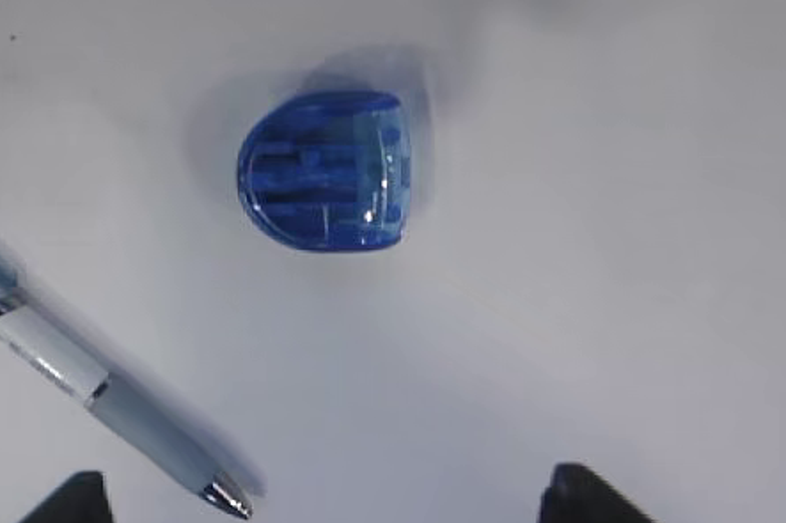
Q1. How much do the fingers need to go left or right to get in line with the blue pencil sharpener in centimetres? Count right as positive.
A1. +0.4

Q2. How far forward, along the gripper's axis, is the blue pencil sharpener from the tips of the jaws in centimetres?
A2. 9.7

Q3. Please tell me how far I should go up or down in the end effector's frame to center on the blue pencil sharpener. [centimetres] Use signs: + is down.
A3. -2.1

